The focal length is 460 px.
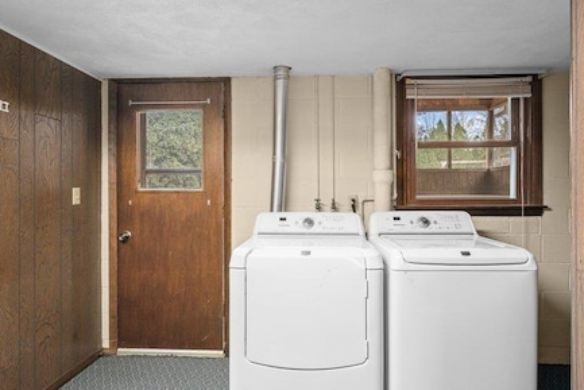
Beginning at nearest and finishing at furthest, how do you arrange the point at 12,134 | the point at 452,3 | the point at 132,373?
the point at 452,3
the point at 12,134
the point at 132,373

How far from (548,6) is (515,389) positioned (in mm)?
1758

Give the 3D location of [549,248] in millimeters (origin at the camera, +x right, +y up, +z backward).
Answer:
(1791, -375, -3158)

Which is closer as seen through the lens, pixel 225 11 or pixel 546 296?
pixel 225 11

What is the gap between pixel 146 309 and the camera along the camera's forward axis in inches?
134

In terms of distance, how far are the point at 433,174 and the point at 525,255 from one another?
126 cm

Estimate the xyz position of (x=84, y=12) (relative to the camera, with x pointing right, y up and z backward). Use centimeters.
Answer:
(-97, 85, -215)

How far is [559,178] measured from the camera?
315 centimetres

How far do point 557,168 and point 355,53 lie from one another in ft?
5.41

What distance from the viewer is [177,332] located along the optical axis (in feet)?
11.1

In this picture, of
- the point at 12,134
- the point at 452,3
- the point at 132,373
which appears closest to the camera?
the point at 452,3

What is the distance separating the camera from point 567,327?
3.13 m

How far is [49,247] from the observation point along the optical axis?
274 centimetres

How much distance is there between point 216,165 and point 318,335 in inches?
64.6

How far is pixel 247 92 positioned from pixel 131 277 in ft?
5.27

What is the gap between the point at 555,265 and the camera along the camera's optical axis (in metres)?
3.16

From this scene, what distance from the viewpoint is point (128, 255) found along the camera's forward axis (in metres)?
3.40

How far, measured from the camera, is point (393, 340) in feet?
6.93

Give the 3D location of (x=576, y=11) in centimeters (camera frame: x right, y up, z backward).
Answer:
(66, 42, -105)

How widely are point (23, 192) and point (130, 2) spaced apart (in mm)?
1204

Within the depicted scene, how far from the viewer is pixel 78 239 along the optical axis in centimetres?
309

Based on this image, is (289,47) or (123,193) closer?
(289,47)

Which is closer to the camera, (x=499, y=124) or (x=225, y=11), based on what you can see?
(x=225, y=11)
